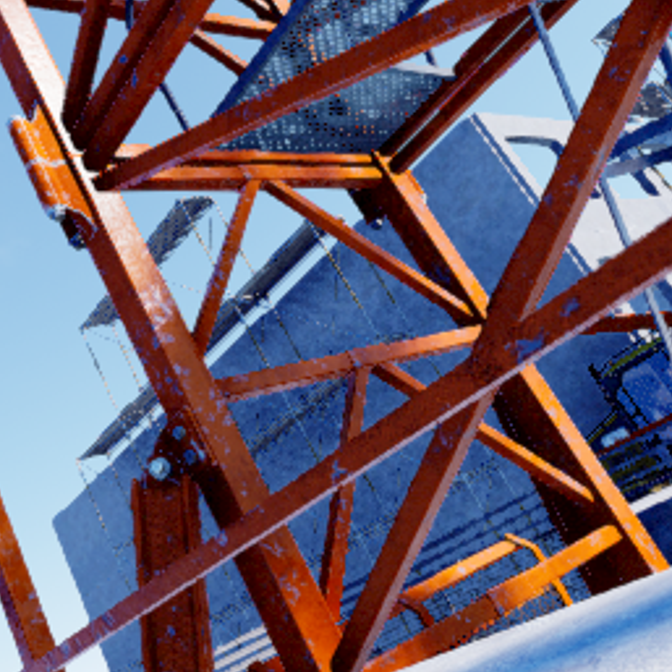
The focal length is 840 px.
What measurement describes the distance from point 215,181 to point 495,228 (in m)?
19.1

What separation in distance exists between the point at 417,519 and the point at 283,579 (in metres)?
0.69

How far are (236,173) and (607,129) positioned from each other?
8.41ft

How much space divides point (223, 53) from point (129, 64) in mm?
1840

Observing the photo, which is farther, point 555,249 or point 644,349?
point 644,349

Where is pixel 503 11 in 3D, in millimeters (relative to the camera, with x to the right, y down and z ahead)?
(433, -895, 2429)

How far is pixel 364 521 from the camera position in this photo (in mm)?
26727

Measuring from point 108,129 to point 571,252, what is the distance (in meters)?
19.4

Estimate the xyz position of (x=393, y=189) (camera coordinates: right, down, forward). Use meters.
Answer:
(0.31, -0.92, 5.42)

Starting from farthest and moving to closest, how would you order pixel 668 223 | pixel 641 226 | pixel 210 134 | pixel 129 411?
pixel 129 411 > pixel 641 226 > pixel 210 134 > pixel 668 223

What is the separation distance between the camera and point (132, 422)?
30.3 metres

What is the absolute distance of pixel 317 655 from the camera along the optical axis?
308cm

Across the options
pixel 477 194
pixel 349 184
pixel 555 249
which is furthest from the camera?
pixel 477 194

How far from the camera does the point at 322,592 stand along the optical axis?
11.0 ft

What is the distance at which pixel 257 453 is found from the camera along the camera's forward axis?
28485 mm

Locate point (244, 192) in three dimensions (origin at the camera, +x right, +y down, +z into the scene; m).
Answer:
(-0.52, -0.77, 4.46)

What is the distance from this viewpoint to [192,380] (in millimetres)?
3405

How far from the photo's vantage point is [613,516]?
190 inches

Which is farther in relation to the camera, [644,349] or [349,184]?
[644,349]

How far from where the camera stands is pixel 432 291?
508 cm

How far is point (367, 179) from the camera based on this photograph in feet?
17.5

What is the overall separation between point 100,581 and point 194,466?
121 feet

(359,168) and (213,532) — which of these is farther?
(213,532)
